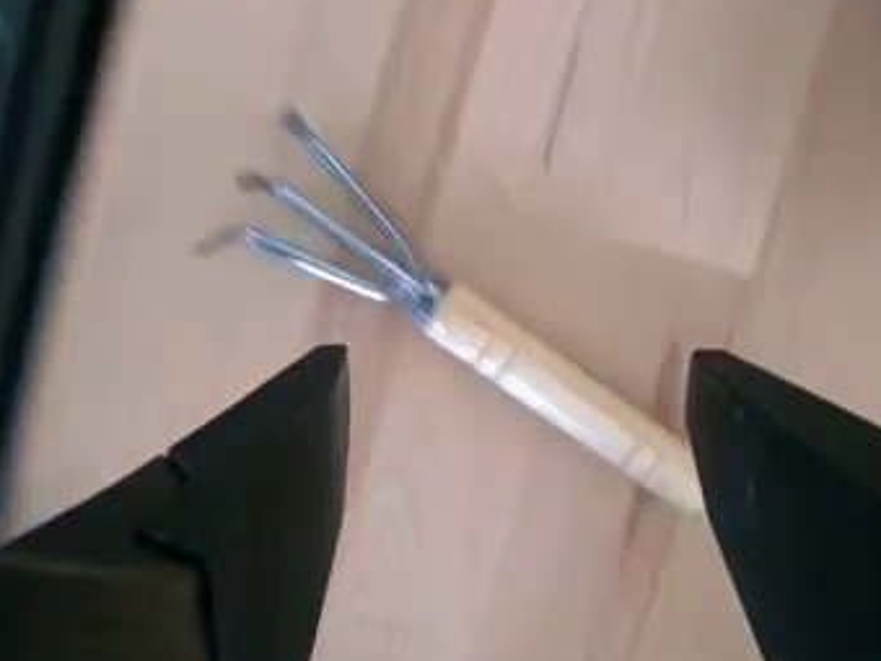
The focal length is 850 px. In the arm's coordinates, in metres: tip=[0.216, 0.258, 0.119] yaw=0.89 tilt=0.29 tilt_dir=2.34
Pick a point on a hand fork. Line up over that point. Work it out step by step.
Hand fork: pixel (454, 312)
Spot straight below the gripper: (472, 277)
Error right in the picture: about -0.005 m
Error up in the picture: about -0.009 m
Picture right, in the arm's axes = (cos(yaw), sin(yaw)) = (cos(0.89), sin(0.89)) = (0.629, 0.777)
Picture up, in the arm's axes = (-sin(yaw), cos(yaw)) = (-0.777, 0.629)
Move = error right * picture right + error up * picture up = -0.005 * (0.629, 0.777) + (-0.009) * (-0.777, 0.629) = (0.004, -0.010) m
Goal = tip + move = (0.216, 0.258) + (0.004, -0.010) = (0.220, 0.248) m
Distance to move = sqrt(0.004^2 + (-0.010)^2) = 0.011 m
Lined up already (within 0.02 m)? 0.011 < 0.02, so yes
